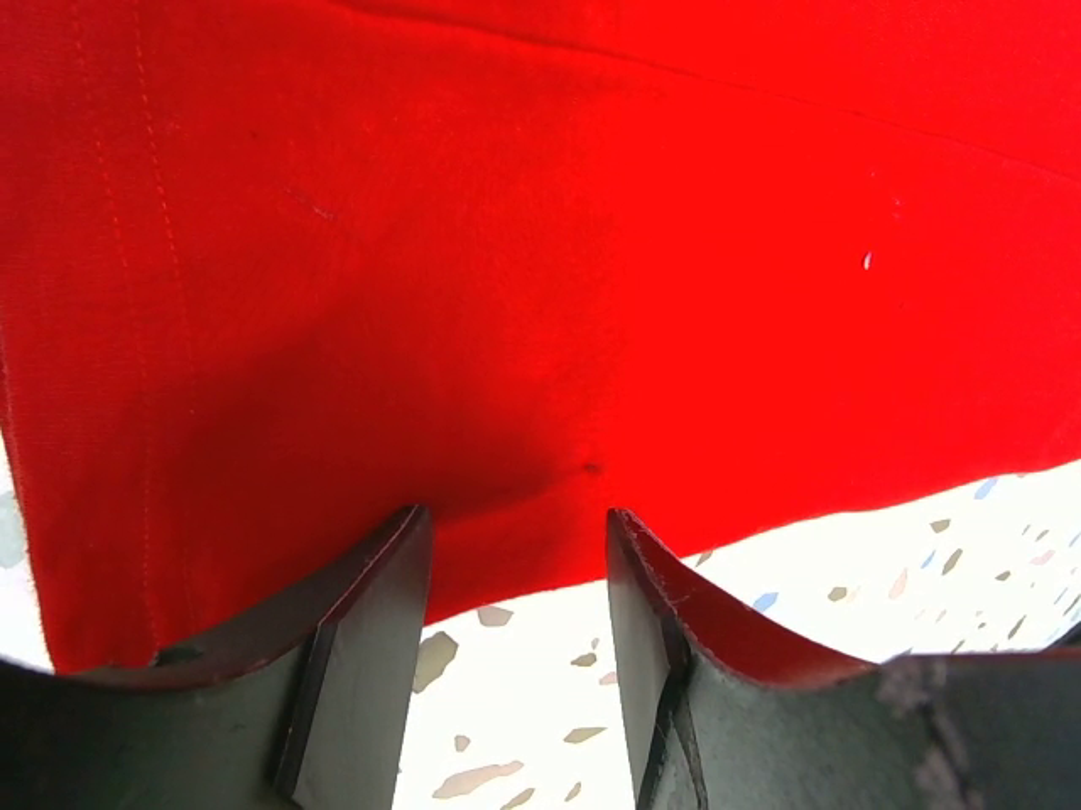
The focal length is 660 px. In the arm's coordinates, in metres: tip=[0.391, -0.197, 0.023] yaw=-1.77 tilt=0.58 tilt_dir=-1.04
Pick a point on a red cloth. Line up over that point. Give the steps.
Red cloth: at (715, 269)
Spot straight below the gripper: (501, 500)
Error right in the picture: about 0.056 m
Error up in the picture: about 0.049 m
Picture right, in the arm's axes = (cos(yaw), sin(yaw)) = (cos(-1.77), sin(-1.77)) = (-0.198, -0.980)
Picture up, in the arm's axes = (-sin(yaw), cos(yaw)) = (0.980, -0.198)
Move = error right * picture right + error up * picture up = 0.056 * (-0.198, -0.980) + 0.049 * (0.980, -0.198) = (0.037, -0.065) m
Target = tip + move = (0.391, -0.197) + (0.037, -0.065) = (0.428, -0.262) m
Length of the move = sqrt(0.037^2 + (-0.065)^2) = 0.075 m
Already lined up (within 0.02 m)? 0.075 >= 0.02, so no
